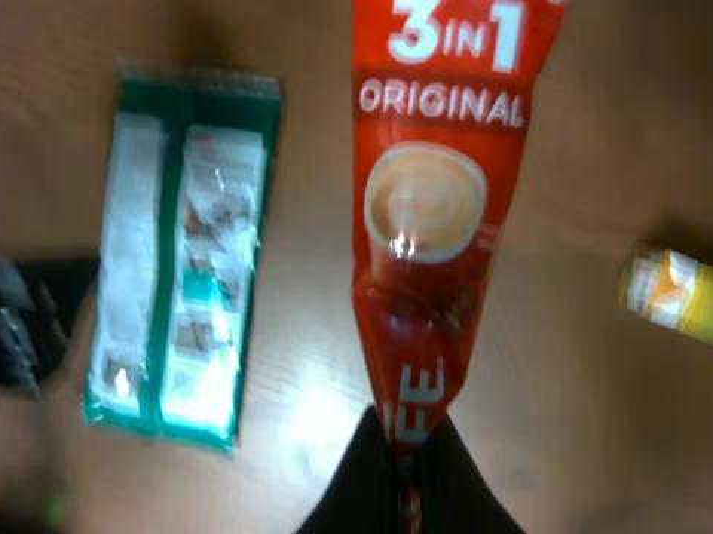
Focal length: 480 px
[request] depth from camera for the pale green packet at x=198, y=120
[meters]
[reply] It's roughly 0.380 m from the lens.
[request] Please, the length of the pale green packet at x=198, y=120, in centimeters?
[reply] About 30.9 cm.
